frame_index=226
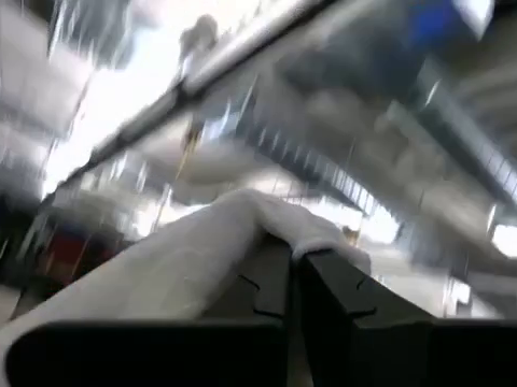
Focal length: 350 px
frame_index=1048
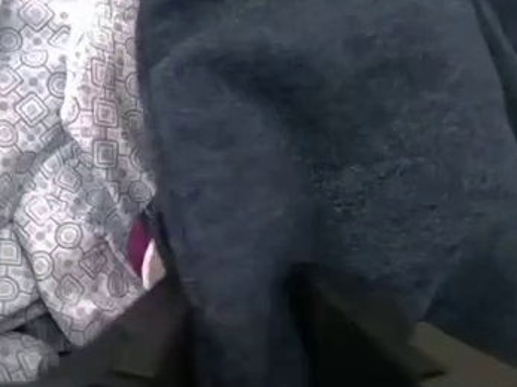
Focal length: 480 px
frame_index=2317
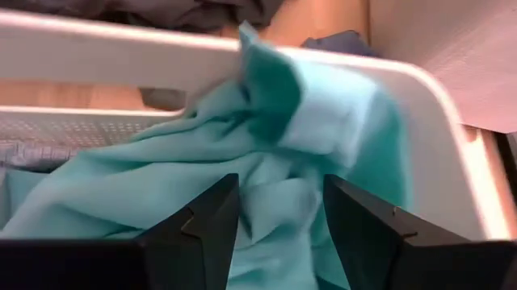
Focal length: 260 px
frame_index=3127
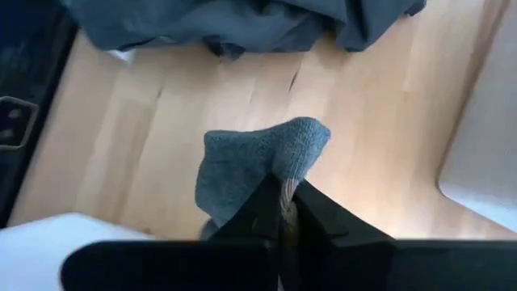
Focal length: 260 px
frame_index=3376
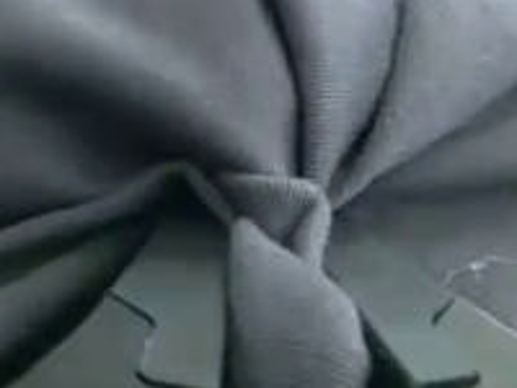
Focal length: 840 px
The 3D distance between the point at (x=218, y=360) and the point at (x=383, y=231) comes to 2.3 in.
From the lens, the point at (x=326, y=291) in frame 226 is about 2.7 in away.
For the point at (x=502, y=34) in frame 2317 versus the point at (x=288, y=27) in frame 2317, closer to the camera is the point at (x=502, y=34) in frame 2317.
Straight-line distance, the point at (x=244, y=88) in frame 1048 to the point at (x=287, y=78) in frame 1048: 0.3 in.
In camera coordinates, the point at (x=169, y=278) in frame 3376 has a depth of 3.1 in.
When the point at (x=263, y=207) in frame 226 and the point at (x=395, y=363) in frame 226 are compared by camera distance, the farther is the point at (x=263, y=207) in frame 226.
